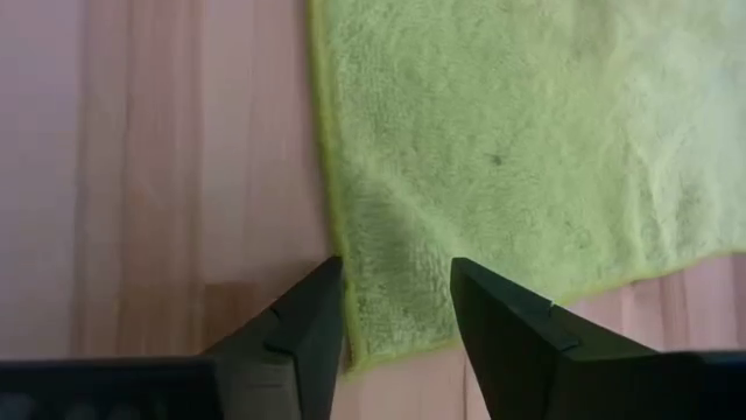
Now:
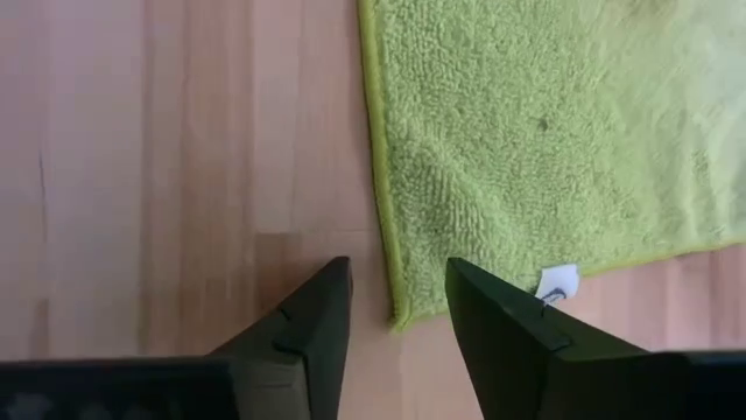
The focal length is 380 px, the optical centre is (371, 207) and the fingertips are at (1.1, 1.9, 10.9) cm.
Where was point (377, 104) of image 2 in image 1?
[330, 144]
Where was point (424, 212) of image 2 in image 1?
[382, 251]
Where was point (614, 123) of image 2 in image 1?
[564, 157]
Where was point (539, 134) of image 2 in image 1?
[493, 170]
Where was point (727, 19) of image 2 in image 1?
[660, 59]
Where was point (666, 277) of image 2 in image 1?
[620, 305]
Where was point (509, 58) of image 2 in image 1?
[462, 97]
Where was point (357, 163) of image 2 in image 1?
[313, 203]
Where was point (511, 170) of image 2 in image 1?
[466, 206]
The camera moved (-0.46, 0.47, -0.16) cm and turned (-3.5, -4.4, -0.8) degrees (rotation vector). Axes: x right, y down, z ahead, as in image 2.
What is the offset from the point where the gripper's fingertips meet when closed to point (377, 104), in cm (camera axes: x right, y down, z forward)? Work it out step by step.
Same point in image 1: (330, 144)
Lens distortion: small
With the camera's turn undone = (330, 144) rotated by (3.5, 4.4, 0.8) degrees = (360, 120)
Parallax in x = 360 - 377 = -17 px
Pixels from centre = 360 - 371 = -11 px
Depth = (focal length * move right - pixels from centre * move ahead) / parallax = (380 * (-0.46) - (-11) * (-0.16)) / (-17) = (-174.8 - 1.76) / (-17) = -176.56 / (-17) = 10.4 cm
Right of the camera = (x - centre x) * depth / focal length = (377 - 371) * 10.4 / 380 = 0.2 cm
Down from the camera = (y - centre y) * depth / focal length = (104 - 207) * 10.4 / 380 = -2.8 cm
Offset = (right, down, depth) - fingertips = (0.2, -2.8, 10.4) - (1.1, 1.9, 10.9) = (-0.9, -4.7, -0.5) cm
Between the fingers? no
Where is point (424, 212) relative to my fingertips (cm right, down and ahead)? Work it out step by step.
Same point in image 1: (382, 251)
Lens distortion: small
With the camera's turn undone = (382, 251) rotated by (3.5, 4.4, 0.8) degrees = (411, 228)
Parallax in y = 228 - 212 = 16 px
Pixels from centre = 228 - 207 = 21 px
Depth = (focal length * move down - pixels from centre * move ahead) / parallax = (380 * 0.47 - 21 * (-0.16)) / 16 = (178.6 - (-3.36)) / 16 = 181.96 / 16 = 11.4 cm
Right of the camera = (x - centre x) * depth / focal length = (424 - 371) * 11.4 / 380 = 1.6 cm
Down from the camera = (y - centre y) * depth / focal length = (212 - 207) * 11.4 / 380 = 0.1 cm
Offset = (right, down, depth) - fingertips = (1.6, 0.1, 11.4) - (1.1, 1.9, 10.9) = (0.5, -1.8, 0.5) cm
Between the fingers? maybe
